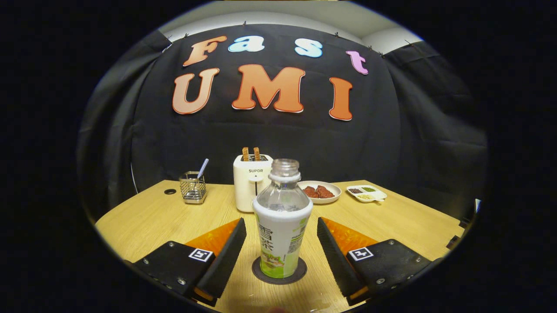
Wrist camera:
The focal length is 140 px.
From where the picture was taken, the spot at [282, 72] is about 23 inches away.
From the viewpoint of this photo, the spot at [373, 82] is 28 inches away.
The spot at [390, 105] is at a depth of 30 inches.
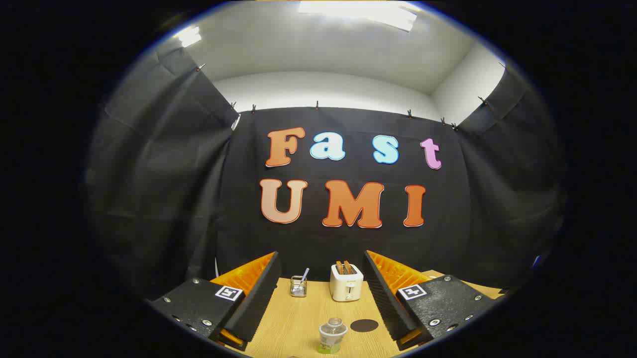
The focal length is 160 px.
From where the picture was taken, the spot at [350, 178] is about 37 inches away.
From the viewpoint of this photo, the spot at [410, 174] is 38 inches away.
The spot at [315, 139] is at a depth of 42 inches.
